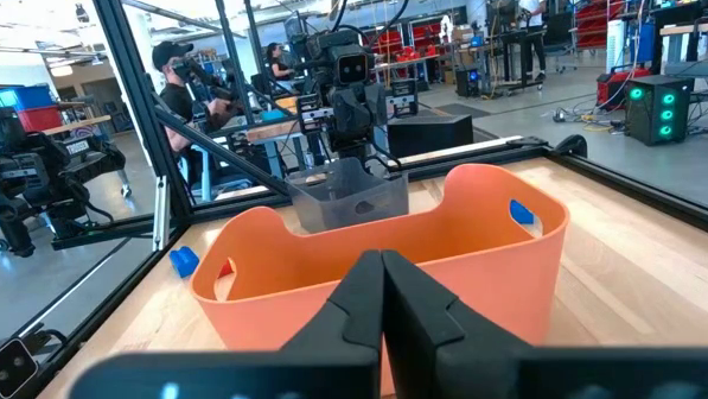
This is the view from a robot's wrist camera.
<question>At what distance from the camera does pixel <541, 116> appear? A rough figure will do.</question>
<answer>4358 mm</answer>
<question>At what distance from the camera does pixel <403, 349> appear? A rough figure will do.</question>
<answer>75 mm</answer>
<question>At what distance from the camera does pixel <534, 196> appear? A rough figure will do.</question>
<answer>311 mm</answer>
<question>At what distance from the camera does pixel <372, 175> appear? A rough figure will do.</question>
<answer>700 mm</answer>
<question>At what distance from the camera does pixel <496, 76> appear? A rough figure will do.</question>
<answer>5700 mm</answer>
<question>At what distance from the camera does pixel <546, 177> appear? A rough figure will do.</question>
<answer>639 mm</answer>
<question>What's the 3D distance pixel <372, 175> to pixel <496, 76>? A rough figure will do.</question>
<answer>5710 mm</answer>
